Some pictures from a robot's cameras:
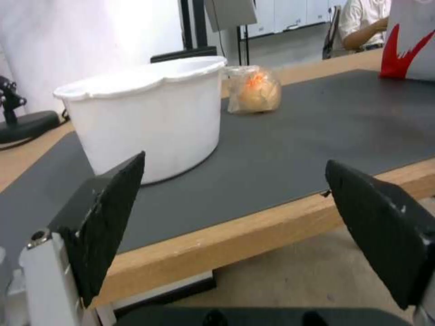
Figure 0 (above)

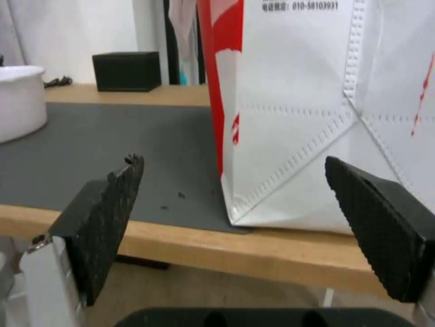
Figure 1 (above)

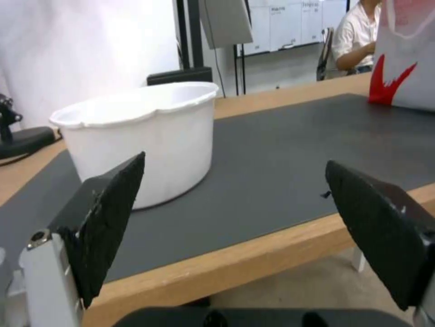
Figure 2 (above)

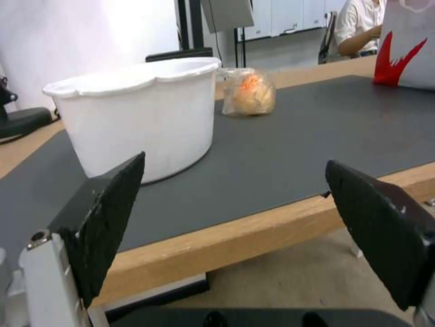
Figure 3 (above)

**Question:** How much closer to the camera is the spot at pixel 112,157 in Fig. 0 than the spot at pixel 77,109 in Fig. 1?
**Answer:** 0.362 m

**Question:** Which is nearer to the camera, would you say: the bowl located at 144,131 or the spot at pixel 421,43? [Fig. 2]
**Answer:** the bowl located at 144,131

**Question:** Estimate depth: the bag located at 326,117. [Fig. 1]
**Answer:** 0.212 m

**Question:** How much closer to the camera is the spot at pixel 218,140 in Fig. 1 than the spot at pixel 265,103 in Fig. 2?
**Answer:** 0.427 m

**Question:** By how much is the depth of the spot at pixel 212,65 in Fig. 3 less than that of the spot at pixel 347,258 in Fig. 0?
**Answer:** 0.874 m

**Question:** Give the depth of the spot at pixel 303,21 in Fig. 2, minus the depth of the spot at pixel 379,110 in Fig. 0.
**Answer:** 2.463 m

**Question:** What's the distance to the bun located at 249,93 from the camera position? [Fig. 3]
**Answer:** 0.422 m

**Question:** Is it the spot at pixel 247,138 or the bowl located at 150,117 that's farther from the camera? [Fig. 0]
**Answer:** the spot at pixel 247,138

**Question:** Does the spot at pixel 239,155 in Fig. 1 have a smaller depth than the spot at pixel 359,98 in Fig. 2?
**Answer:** yes

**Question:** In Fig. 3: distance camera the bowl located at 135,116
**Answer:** 0.239 m

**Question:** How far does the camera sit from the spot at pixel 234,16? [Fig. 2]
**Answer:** 1.719 m

